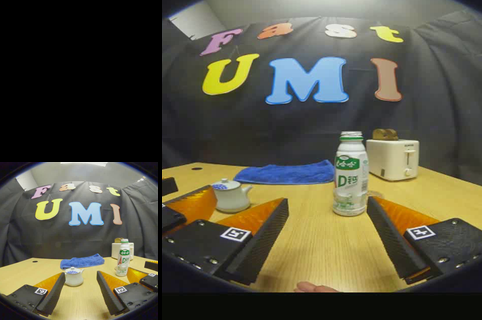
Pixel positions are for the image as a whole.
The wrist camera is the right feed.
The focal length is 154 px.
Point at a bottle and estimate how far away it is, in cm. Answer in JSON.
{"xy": [351, 178], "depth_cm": 25.7}
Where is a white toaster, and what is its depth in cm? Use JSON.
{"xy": [392, 159], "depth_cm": 46.1}
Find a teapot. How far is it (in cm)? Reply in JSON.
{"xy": [232, 194], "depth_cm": 24.8}
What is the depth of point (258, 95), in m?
0.64
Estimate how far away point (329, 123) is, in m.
0.66
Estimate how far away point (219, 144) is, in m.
0.68
